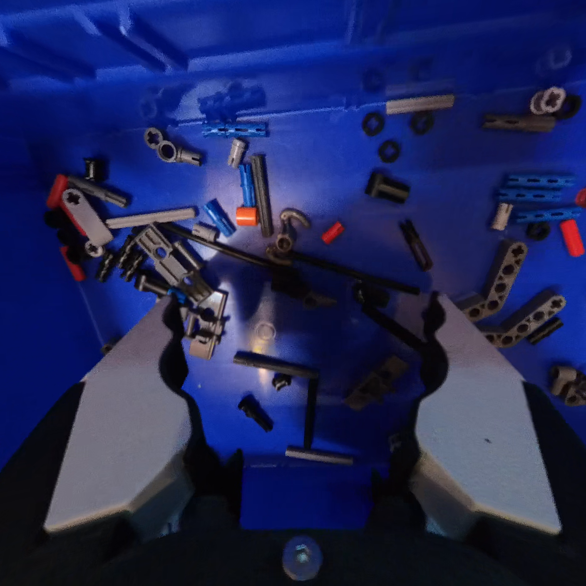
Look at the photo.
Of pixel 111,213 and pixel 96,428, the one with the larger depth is pixel 111,213.
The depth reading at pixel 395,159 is 133 millimetres.
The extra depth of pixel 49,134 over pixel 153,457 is 74 millimetres.
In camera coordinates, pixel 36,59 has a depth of 76 millimetres.
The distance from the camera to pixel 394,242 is 145 millimetres.
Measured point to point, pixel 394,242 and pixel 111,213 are 123 millimetres apart.
